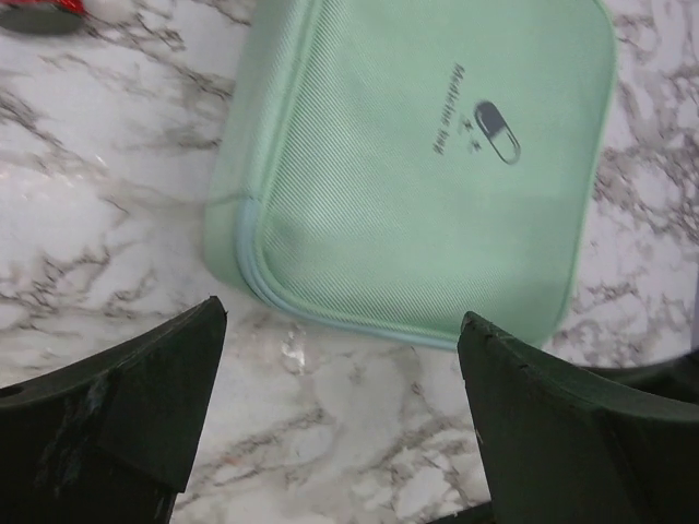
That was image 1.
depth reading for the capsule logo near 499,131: 10 inches
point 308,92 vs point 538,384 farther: Point 308,92
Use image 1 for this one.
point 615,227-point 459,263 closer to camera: Point 459,263
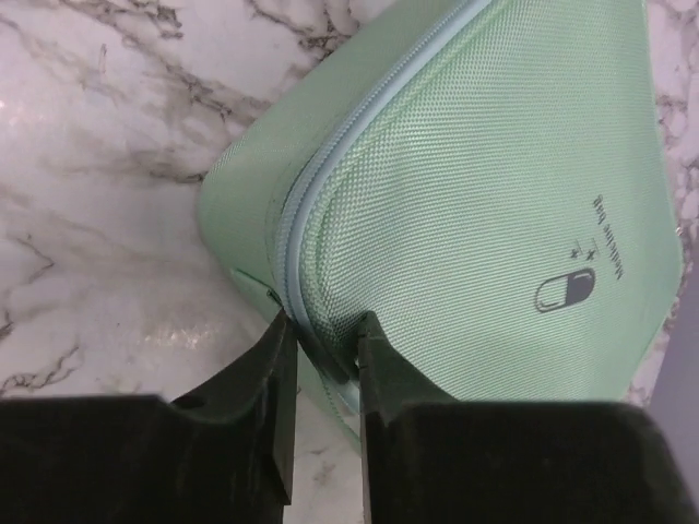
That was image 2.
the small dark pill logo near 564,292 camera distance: 8 inches
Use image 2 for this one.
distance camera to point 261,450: 3 inches
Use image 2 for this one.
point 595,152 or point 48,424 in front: Point 48,424
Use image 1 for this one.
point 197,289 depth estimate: 10 inches
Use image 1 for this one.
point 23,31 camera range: 8 inches
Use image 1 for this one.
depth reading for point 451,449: 15 inches
